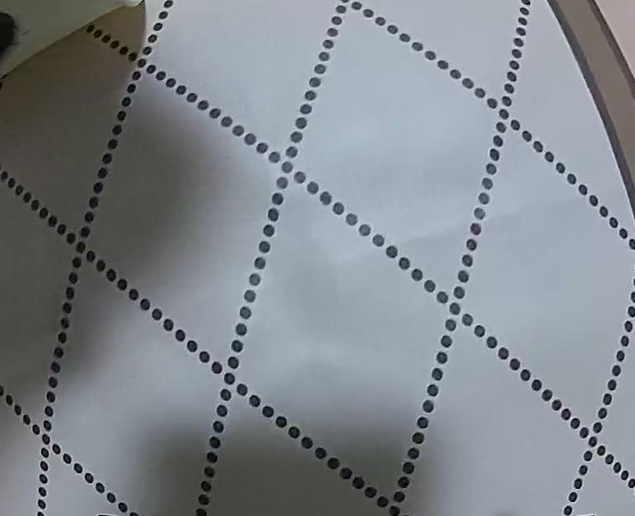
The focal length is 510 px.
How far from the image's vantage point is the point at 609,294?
0.447 feet

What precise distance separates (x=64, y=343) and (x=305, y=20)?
0.401 feet

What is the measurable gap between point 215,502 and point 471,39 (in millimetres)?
162

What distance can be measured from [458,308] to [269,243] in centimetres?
5.6

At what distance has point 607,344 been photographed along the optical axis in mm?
135

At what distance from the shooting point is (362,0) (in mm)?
145

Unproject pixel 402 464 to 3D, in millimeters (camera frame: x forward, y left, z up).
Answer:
(135, -24, -59)

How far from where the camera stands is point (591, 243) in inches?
5.42

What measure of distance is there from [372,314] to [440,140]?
0.05 metres

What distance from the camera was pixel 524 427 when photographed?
0.440 feet

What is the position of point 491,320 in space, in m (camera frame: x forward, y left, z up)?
(0.137, -0.049, -0.016)

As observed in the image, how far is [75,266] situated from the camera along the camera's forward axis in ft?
0.47

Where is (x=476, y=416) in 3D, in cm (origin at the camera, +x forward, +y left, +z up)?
(13.5, -4.6, -4.5)

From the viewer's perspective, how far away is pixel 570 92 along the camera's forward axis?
5.57 inches

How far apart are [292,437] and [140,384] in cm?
4.8

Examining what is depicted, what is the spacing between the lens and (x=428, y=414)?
0.444 feet

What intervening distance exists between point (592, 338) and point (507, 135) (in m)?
0.07

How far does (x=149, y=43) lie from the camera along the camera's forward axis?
0.482 feet
